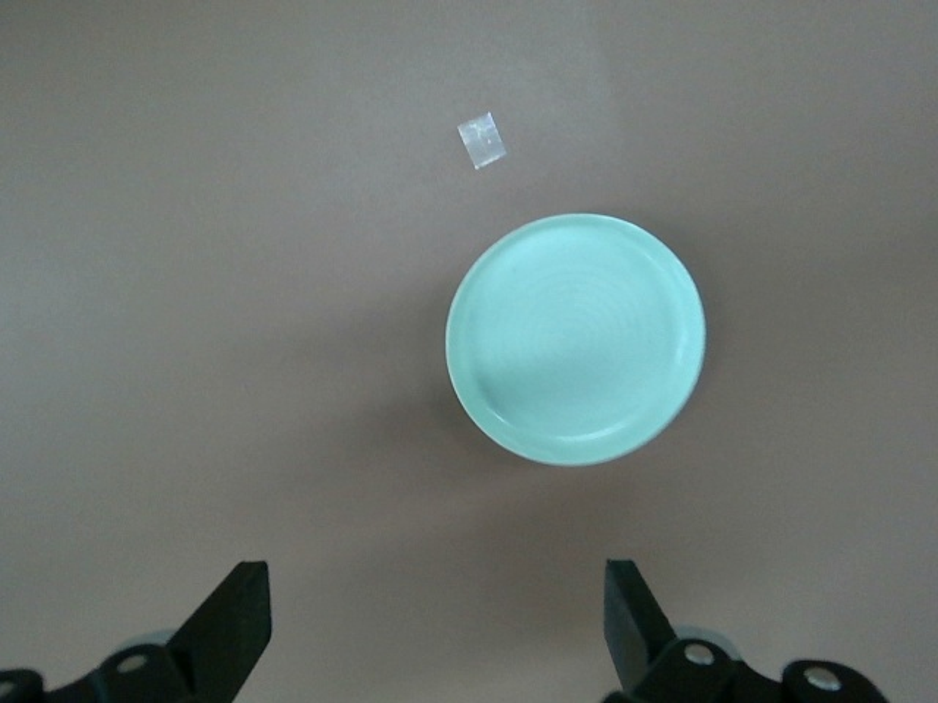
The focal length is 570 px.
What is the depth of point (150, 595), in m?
0.485
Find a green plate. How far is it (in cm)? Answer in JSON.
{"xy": [578, 330], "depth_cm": 41.7}
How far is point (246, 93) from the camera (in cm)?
37.3
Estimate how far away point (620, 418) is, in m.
0.436
